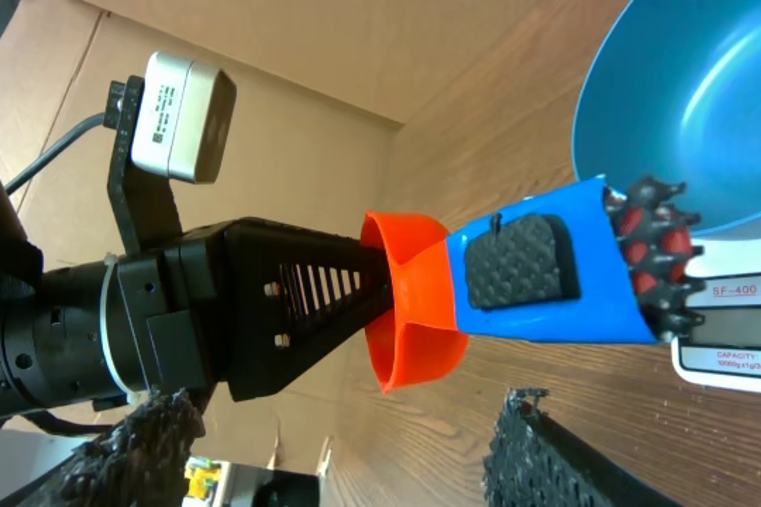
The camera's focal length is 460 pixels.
Imagine arms parked at each side of the frame. Which arm, right or left, would need to stretch more to reach the white scale located at column 739, row 354?
(1) left
(2) right
=> (1)
If the goal is to get the blue bowl located at column 688, row 114 farther from the photo's vertical midline, should I tap its left or right side?
(1) left
(2) right
=> (1)
Which way should the white scale located at column 739, row 354 slide to get closer to the centre of the photo, right or left?
(1) right
(2) left
=> (2)
